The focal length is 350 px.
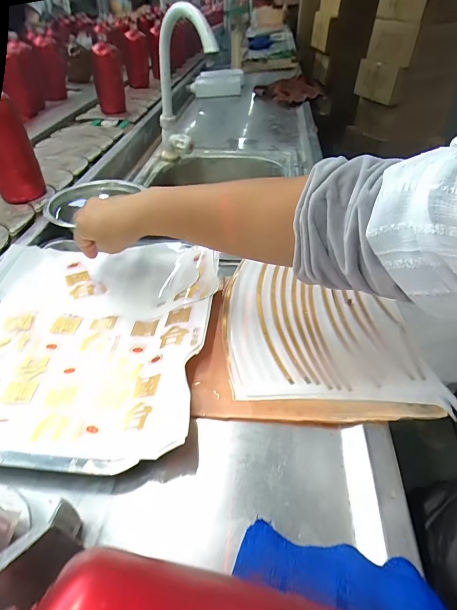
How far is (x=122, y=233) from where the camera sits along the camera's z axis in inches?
15.71

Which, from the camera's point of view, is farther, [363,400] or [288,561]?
[363,400]

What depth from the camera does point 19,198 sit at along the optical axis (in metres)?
0.650

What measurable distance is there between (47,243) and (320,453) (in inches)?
19.29

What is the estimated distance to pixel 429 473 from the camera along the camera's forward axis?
0.486 metres

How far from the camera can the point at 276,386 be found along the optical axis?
0.356 meters

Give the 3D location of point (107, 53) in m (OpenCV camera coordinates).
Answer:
(-0.350, -0.728, 1.022)

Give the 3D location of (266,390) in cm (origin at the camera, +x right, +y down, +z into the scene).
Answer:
(3.8, 8.6, 35.4)

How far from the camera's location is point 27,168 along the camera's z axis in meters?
0.626

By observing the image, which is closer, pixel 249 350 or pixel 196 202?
pixel 196 202

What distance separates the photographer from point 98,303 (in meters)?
0.461

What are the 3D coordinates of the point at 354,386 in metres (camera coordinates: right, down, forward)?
(0.125, 0.081, 0.351)

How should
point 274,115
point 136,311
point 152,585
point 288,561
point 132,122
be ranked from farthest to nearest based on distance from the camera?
point 274,115 → point 132,122 → point 136,311 → point 288,561 → point 152,585

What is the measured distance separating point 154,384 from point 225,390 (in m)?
0.071

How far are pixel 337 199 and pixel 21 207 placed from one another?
1.924 ft

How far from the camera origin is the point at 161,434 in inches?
11.87

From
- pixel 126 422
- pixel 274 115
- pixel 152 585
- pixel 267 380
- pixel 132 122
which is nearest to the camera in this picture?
pixel 152 585

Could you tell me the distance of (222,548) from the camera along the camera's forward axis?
26.0cm

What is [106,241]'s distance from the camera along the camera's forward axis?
413 millimetres

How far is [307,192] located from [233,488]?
0.834ft

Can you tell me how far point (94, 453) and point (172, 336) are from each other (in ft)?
0.453

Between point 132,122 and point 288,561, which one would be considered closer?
point 288,561

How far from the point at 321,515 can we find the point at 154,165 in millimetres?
798
